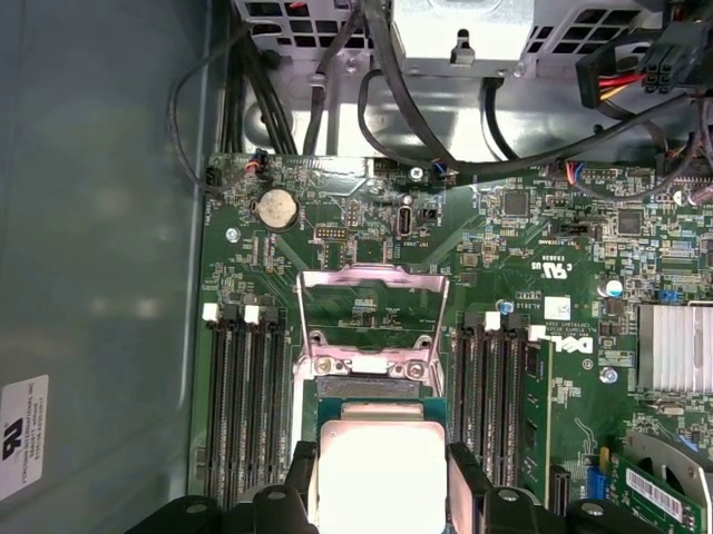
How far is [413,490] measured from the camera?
14.4 cm

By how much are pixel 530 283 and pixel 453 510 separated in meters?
0.127

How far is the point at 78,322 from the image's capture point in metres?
0.139

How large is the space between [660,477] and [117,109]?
0.249 metres

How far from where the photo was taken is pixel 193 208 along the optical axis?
0.739 feet

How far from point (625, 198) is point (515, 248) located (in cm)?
5.9

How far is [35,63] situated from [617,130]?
9.02 inches

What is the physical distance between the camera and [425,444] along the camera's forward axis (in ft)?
0.476

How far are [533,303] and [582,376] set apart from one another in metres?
0.044

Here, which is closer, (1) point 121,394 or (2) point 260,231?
(1) point 121,394

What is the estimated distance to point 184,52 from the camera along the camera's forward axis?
0.675ft

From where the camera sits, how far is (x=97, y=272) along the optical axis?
0.485 feet

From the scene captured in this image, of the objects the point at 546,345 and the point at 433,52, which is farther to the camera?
the point at 546,345

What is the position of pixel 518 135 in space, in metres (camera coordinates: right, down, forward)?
(0.089, -0.076, 0.242)

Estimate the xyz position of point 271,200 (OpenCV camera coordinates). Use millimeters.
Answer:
(-44, -37, 226)

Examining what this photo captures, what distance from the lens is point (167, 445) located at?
0.208m

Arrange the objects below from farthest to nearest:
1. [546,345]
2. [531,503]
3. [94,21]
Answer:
[546,345] > [94,21] > [531,503]

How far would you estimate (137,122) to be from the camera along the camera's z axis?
16.9 centimetres

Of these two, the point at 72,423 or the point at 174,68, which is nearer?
the point at 72,423

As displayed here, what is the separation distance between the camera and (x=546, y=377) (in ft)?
0.629

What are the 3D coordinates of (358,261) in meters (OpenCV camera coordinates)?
(0.001, -0.005, 0.229)

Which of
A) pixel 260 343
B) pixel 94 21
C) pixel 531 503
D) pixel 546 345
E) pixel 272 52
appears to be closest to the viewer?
pixel 531 503

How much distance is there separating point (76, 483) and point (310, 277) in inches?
4.15
